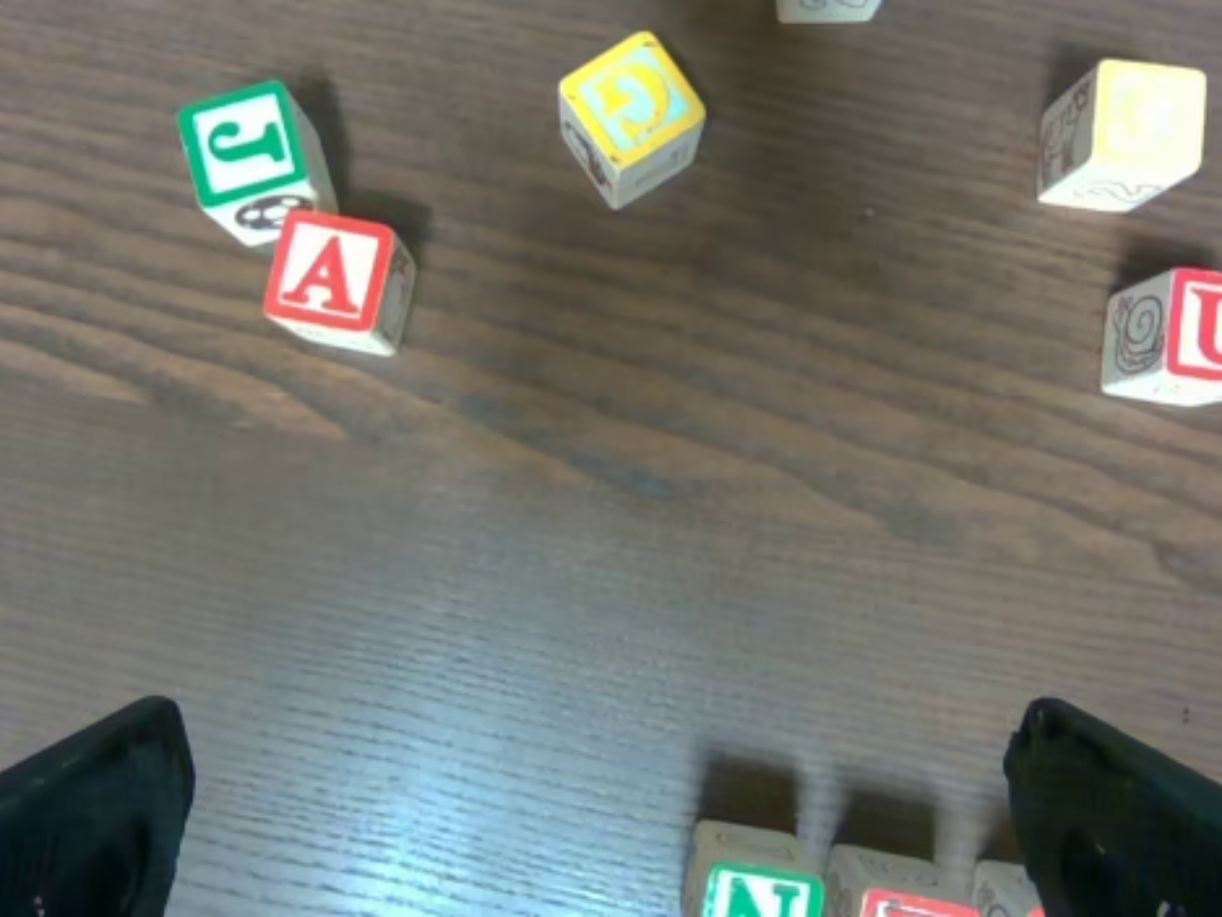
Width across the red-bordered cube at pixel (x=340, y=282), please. about 36 mm
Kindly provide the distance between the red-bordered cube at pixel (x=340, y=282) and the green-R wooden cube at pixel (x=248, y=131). about 49 mm
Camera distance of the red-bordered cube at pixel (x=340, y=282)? about 222 mm
